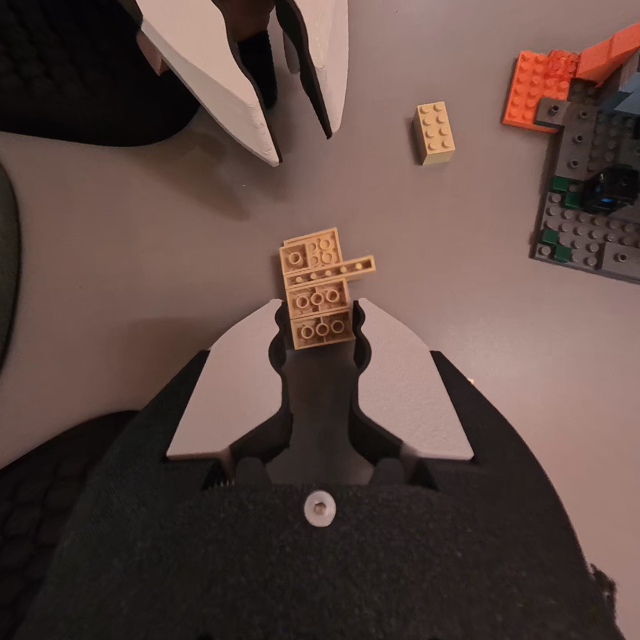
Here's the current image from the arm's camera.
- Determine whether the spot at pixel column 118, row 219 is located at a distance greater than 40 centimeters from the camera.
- no
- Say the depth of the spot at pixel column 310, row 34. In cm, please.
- roughly 9.1 centimeters
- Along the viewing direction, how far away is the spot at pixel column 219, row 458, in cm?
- roughly 6.2 centimeters
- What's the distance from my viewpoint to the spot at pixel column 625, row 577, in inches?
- roughly 5.2 inches
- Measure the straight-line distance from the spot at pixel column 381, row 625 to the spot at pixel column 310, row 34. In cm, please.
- roughly 15.0 centimeters
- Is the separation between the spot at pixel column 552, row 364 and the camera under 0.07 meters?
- no
